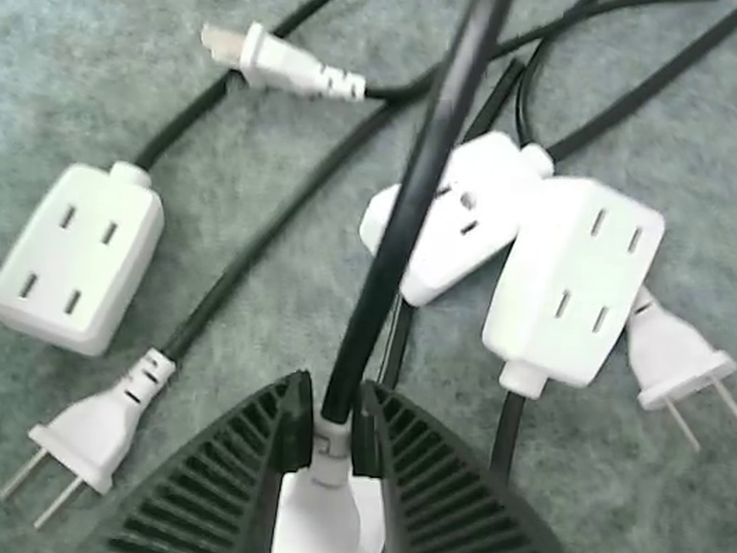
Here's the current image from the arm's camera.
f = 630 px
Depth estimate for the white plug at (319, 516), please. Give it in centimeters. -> about 13.0 centimeters
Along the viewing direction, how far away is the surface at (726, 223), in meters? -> about 0.187 meters
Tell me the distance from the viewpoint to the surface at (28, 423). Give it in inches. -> about 7.1 inches
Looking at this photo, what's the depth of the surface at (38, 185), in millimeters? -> about 205 millimeters
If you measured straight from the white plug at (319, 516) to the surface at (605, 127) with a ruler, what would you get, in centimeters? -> about 14.6 centimeters
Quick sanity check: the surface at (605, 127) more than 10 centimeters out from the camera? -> yes
